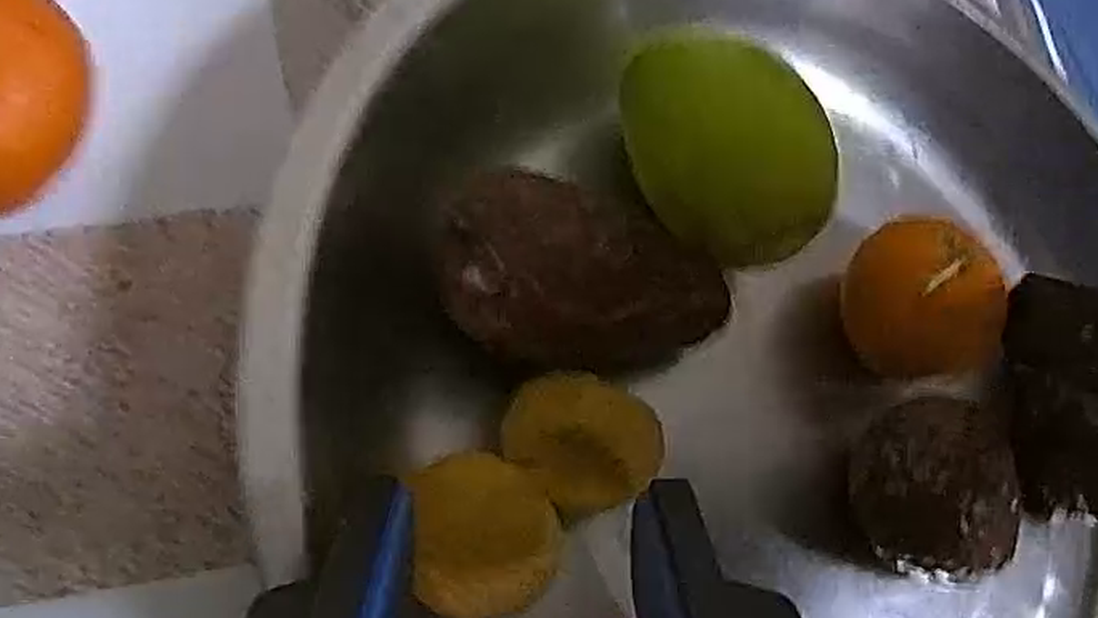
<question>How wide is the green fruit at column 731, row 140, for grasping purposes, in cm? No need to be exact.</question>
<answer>Maybe 4 cm.</answer>
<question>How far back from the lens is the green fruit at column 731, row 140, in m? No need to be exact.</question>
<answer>Estimated at 0.17 m.</answer>
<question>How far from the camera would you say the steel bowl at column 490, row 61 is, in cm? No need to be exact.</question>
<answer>Looks like 18 cm.</answer>
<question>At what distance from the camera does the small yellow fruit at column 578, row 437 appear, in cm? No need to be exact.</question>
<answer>I'd say 15 cm.</answer>
